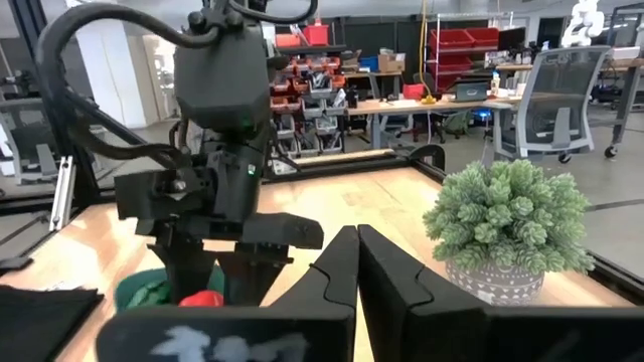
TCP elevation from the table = 0.190m
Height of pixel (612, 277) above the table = 0.016m
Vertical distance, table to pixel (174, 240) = 0.111m
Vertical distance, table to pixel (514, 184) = 0.132m
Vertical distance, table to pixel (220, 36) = 0.264m
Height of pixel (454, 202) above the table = 0.114m
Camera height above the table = 0.246m
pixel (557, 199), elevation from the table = 0.119m
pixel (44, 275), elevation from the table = 0.000m
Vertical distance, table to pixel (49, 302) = 0.018m
